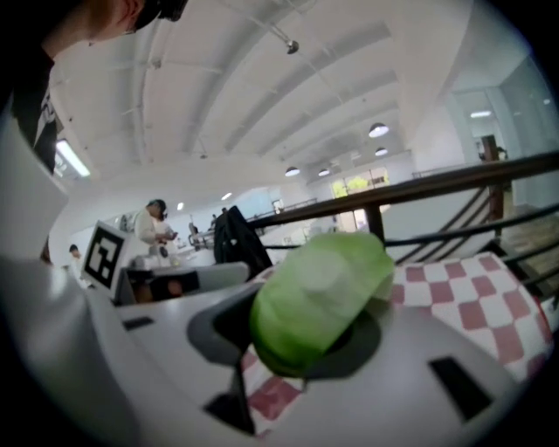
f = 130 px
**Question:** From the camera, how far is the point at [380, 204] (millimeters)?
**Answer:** 431

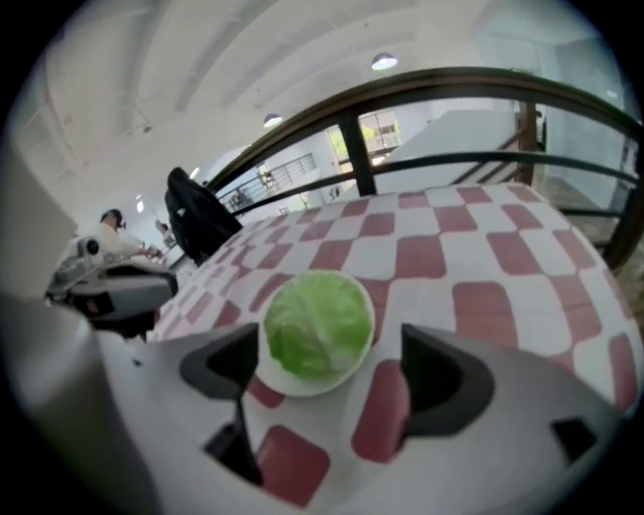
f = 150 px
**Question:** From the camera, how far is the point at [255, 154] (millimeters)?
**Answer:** 488

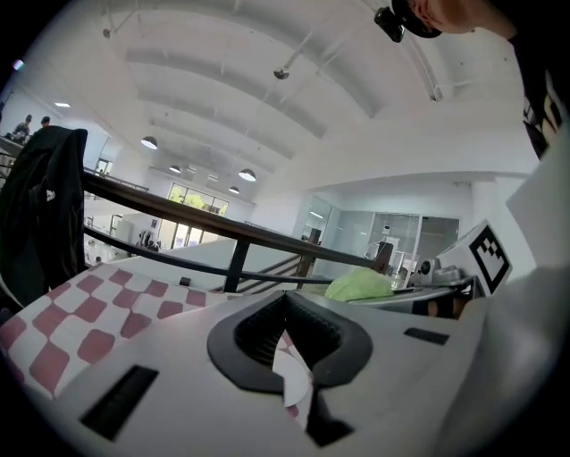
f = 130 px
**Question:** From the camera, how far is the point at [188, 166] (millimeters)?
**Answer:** 4785

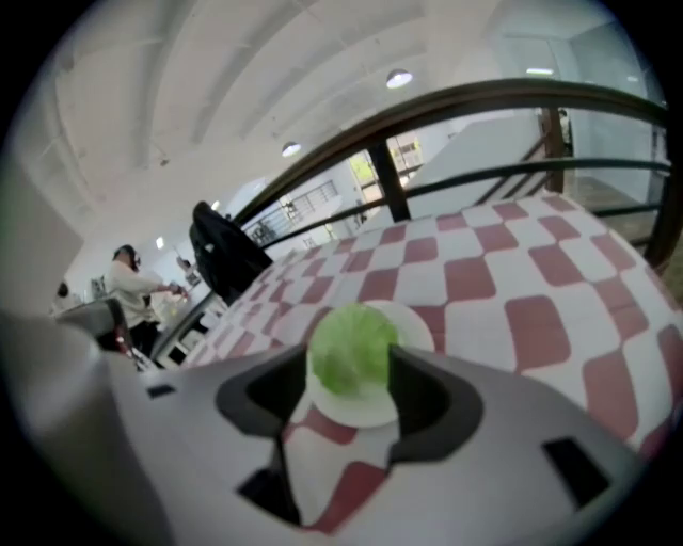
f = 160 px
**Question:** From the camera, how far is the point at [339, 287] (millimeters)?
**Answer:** 306

